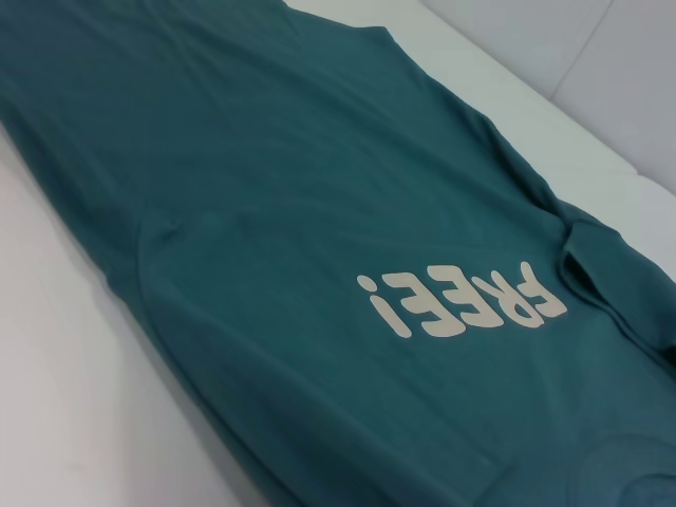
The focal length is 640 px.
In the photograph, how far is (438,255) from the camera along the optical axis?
434mm

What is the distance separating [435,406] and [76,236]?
18.6 centimetres

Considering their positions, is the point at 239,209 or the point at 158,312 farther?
the point at 239,209

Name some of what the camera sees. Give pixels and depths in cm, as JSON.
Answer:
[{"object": "shirt cloth", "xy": [263, 211], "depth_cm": 38.2}]

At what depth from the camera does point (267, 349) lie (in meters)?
0.290

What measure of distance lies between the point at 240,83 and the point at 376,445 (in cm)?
34.6

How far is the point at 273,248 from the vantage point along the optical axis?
1.167 ft

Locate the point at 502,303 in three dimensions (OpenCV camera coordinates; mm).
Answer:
(110, 30, 416)

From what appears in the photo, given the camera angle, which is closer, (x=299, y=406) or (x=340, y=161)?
(x=299, y=406)

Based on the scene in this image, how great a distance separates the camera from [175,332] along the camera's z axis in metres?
0.273

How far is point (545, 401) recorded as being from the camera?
0.350m

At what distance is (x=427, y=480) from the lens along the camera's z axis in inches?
10.56

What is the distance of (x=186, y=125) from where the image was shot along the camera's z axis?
1.403 ft

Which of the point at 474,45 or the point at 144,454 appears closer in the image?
the point at 144,454

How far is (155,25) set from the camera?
539 millimetres

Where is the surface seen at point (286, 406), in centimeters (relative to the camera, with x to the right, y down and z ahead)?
(-1.8, 6.0, 25.8)

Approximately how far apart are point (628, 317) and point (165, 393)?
1.189 feet

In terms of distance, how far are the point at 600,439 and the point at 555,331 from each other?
0.088m
